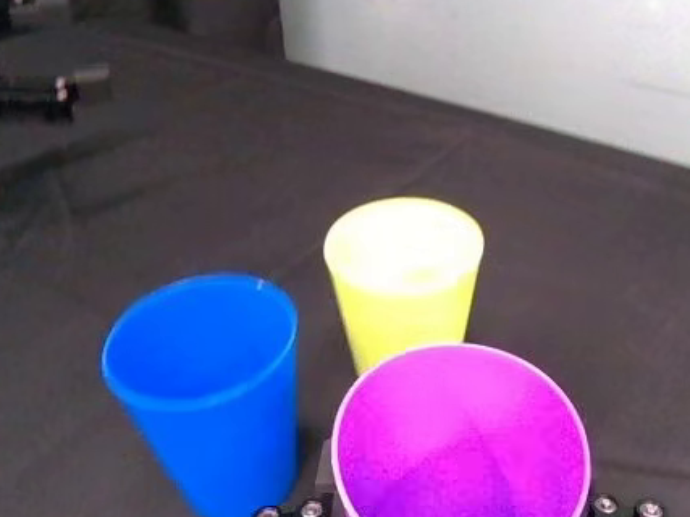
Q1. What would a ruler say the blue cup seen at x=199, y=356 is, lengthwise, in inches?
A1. Approximately 3.6 in

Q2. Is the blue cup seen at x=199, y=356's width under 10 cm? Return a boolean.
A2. True

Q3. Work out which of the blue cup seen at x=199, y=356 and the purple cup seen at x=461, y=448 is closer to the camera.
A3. The purple cup

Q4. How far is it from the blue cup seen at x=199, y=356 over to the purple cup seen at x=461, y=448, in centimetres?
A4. Approximately 12.3 cm

